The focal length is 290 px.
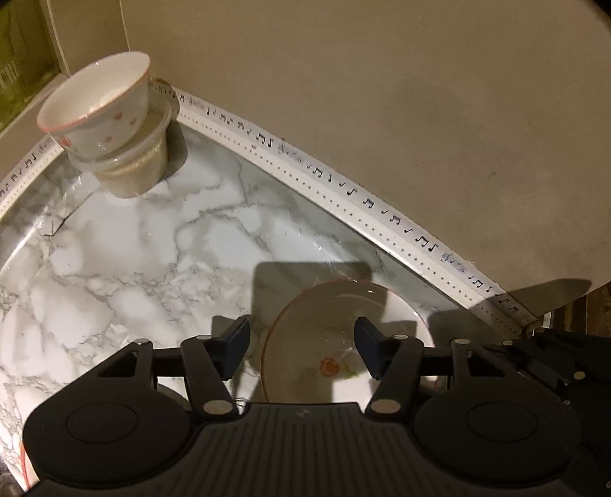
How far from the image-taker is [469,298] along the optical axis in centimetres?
19.5

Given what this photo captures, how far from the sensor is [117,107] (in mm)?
158

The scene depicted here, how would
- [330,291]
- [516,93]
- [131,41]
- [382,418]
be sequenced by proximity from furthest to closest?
[131,41]
[330,291]
[516,93]
[382,418]

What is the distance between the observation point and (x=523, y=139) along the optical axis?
0.333 feet

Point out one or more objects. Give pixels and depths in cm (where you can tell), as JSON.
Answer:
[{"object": "clear tub", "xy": [134, 168]}, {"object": "spotted cup", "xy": [103, 103]}, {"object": "flower bowl", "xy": [344, 344], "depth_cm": 22.1}, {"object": "marble bench", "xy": [115, 268], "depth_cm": 22.7}]

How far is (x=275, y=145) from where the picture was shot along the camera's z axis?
0.222m

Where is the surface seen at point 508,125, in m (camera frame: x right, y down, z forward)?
(0.101, -0.063, 0.103)

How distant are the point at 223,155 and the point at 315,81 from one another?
0.125 m

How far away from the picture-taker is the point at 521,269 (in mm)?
157

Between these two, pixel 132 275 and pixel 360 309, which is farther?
pixel 132 275

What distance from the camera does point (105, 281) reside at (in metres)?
0.220

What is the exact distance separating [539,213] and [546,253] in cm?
3.3

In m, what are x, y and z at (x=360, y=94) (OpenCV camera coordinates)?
(0.034, -0.093, 0.146)

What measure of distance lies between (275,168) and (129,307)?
174 millimetres

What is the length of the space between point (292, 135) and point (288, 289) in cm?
12.6

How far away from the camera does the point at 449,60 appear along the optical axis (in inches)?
3.89

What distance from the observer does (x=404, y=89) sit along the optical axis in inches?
4.99

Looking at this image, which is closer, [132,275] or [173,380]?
[173,380]
